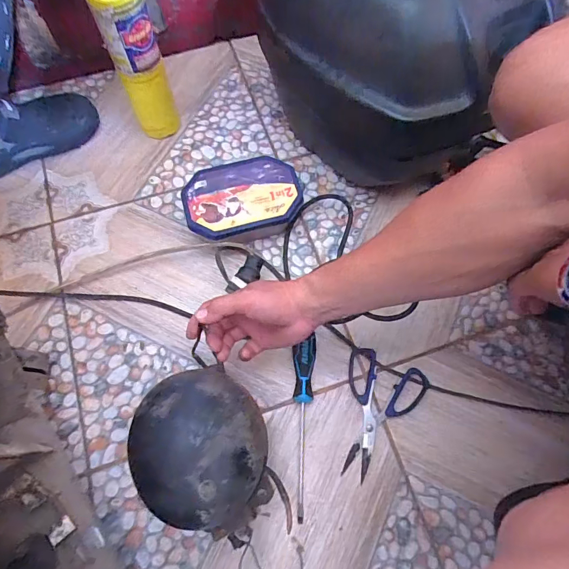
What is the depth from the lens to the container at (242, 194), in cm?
65.2
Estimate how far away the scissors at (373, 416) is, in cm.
56.0
